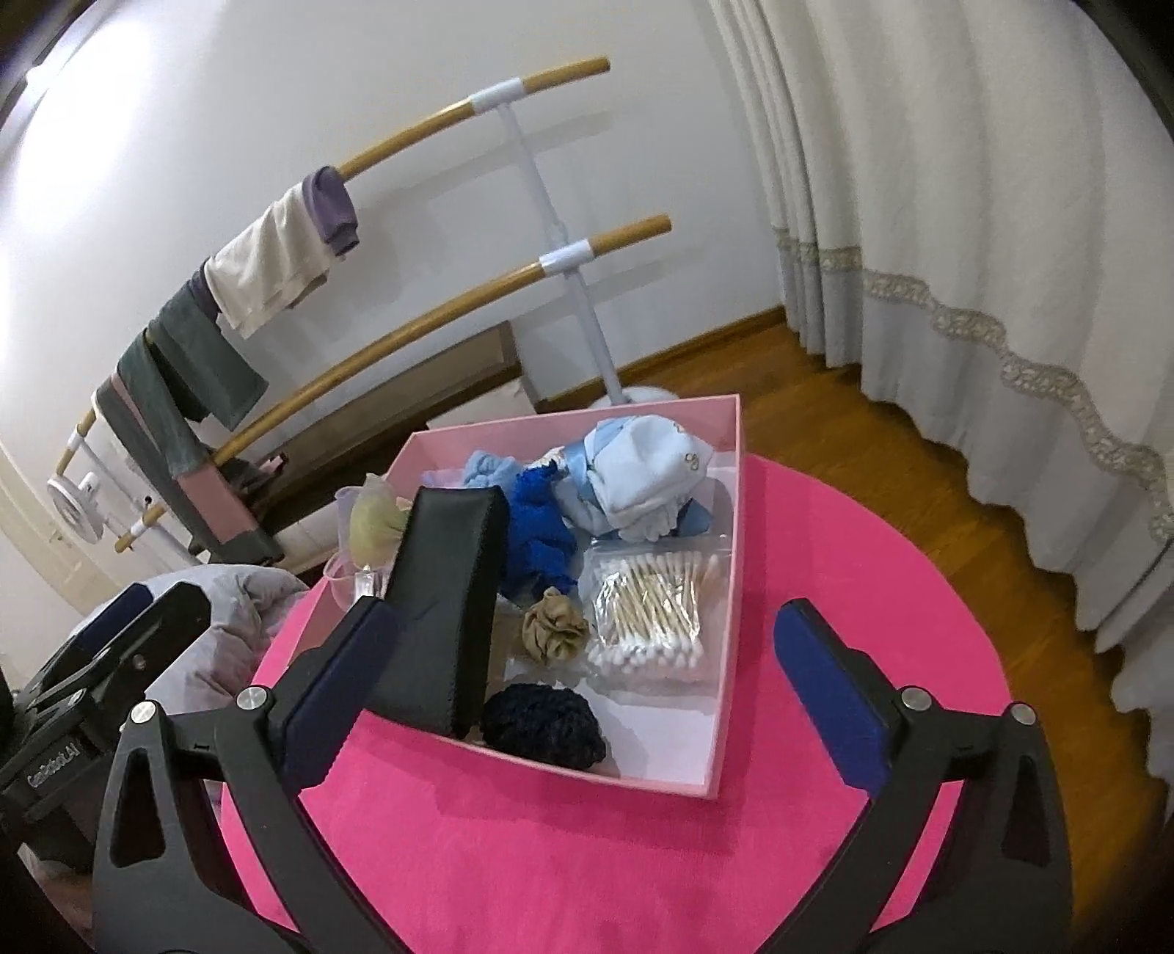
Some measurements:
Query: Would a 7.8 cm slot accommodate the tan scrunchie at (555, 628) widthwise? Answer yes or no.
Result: Yes.
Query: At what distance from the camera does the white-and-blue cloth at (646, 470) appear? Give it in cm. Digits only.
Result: 22.9
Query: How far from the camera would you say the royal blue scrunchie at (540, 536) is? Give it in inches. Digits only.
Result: 10.6
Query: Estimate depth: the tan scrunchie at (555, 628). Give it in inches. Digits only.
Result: 9.1
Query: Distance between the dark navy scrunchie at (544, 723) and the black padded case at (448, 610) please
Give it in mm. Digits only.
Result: 73
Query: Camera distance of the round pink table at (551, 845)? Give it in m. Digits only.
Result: 0.170
